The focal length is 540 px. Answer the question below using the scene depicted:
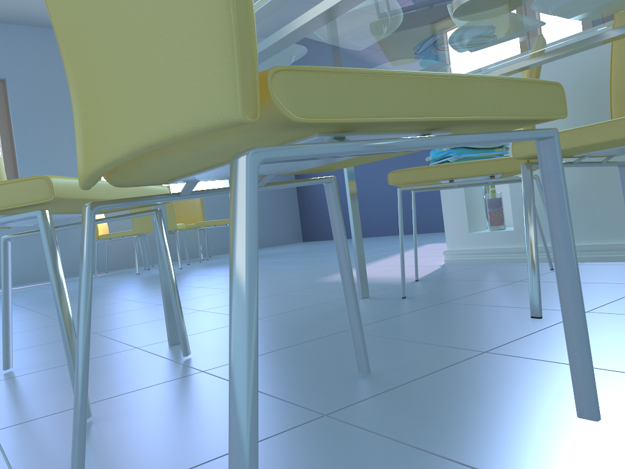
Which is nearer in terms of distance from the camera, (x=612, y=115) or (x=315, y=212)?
(x=612, y=115)

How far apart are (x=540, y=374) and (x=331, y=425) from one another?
1.06 ft

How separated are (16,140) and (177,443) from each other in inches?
212

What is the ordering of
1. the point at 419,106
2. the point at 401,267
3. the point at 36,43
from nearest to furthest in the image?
the point at 419,106, the point at 401,267, the point at 36,43

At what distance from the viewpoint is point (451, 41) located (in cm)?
106

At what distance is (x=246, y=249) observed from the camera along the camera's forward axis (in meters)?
0.34

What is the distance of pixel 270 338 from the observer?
1272 millimetres

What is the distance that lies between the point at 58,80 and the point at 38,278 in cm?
199

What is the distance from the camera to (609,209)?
72.3 inches

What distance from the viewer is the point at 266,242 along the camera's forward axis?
22.3 ft

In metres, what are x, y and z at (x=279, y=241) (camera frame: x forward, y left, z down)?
(6.91, 0.42, 0.09)

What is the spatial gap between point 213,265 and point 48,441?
370 cm

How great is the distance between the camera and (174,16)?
14.9 inches

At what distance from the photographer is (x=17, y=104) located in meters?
5.22

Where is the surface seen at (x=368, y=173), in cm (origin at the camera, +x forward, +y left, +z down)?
(596, -62, -68)

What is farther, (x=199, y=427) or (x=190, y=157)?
(x=199, y=427)

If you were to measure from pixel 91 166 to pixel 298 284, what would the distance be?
1.83 meters

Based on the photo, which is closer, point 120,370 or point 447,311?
point 120,370

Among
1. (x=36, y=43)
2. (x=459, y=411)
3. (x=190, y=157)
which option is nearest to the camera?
(x=190, y=157)

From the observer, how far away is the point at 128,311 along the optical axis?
2098mm

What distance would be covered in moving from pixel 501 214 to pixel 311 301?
94 centimetres

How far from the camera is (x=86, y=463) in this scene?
667mm

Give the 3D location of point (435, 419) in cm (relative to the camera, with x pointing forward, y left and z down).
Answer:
(67, -15, 23)
